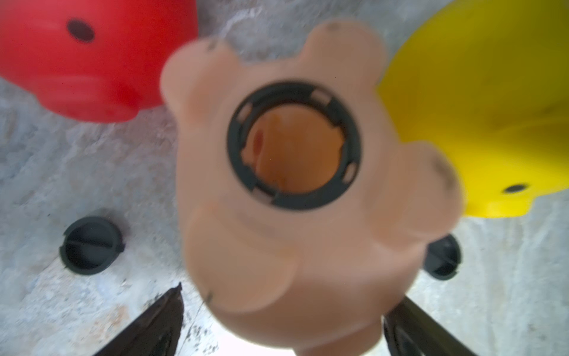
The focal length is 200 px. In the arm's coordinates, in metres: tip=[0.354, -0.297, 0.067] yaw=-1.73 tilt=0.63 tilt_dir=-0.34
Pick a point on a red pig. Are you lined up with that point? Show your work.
Red pig: at (86, 52)
Spot straight below the gripper: (280, 294)
Offset right in the image: about -0.079 m
Offset up in the image: about 0.095 m
Image right, in the arm's axes = (cos(yaw), sin(yaw)) = (cos(-1.73), sin(-1.73)) = (-0.159, -0.987)
Image up, in the arm's axes = (-sin(yaw), cos(yaw)) = (0.987, -0.159)
Move = offset right * image right + offset up * image up = -0.079 * (-0.159, -0.987) + 0.095 * (0.987, -0.159) = (0.106, 0.063) m
New position = tip + move = (0.354, -0.297) + (0.106, 0.063) = (0.460, -0.234) m
Length of the move = sqrt(0.106^2 + 0.063^2) = 0.123 m
Lined up (within 0.02 m)? 0.123 >= 0.02, so no
